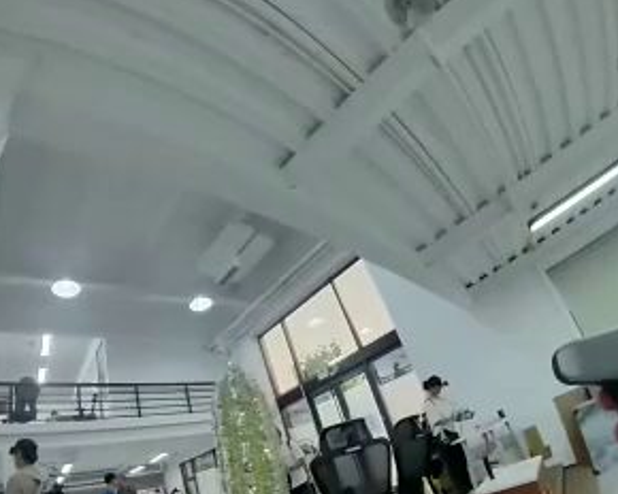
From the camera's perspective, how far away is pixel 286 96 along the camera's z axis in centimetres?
169.0

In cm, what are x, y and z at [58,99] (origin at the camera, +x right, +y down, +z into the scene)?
(-86.5, -61.3, 100.1)

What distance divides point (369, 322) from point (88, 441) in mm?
5637

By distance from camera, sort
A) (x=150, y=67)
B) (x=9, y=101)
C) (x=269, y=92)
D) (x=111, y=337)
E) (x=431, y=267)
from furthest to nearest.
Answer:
(x=111, y=337) > (x=431, y=267) > (x=269, y=92) > (x=150, y=67) > (x=9, y=101)

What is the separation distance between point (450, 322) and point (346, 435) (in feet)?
12.26

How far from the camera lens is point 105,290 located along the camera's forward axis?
17.550 feet

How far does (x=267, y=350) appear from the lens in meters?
7.18

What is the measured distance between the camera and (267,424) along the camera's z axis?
0.270ft

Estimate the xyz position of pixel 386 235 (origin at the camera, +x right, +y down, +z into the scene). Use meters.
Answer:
(0.631, -0.107, 2.715)

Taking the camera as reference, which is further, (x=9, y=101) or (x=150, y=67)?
(x=150, y=67)

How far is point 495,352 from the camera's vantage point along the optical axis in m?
4.27

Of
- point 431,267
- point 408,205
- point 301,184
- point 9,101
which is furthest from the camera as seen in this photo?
point 431,267

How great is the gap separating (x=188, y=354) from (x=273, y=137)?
21.237 ft

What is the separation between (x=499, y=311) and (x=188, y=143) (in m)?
4.67

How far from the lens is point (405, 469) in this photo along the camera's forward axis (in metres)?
1.98

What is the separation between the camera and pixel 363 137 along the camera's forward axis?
1795 millimetres

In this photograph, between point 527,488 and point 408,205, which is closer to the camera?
point 527,488

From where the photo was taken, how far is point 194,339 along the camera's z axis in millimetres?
7223

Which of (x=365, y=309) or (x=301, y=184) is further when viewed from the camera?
(x=365, y=309)

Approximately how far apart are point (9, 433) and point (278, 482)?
6.29 meters

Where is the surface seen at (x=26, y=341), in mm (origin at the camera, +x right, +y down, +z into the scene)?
(-5275, 1416, 4514)

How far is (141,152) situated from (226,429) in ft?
4.84

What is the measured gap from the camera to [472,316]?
15.276 feet
